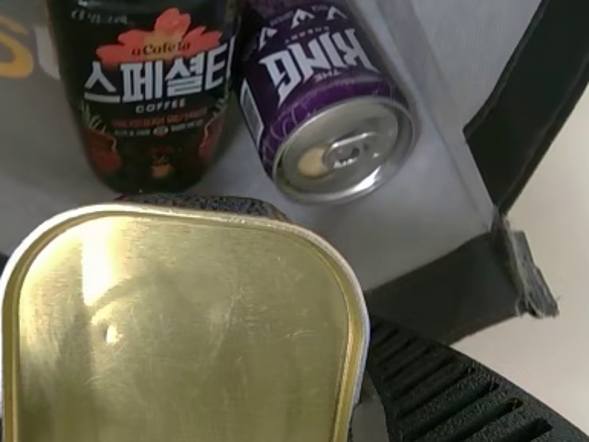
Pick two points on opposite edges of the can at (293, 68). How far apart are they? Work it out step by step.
Real span ~ 5.1 cm
Edge pixels: (241, 101), (361, 27)
Span in pixels = sqrt((361 - 241)**2 + (101 - 27)**2) = 141 px
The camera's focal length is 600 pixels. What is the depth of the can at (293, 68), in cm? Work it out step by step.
Depth = focal length * real span / span in pixels = 600 * 5.1 / 141 = 21.7 cm
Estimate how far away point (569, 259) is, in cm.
26.6
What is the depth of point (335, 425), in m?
0.097
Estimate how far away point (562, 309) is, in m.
0.258
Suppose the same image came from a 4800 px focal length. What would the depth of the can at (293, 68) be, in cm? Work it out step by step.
Depth = focal length * real span / span in pixels = 4800 * 5.1 / 141 = 173.6 cm
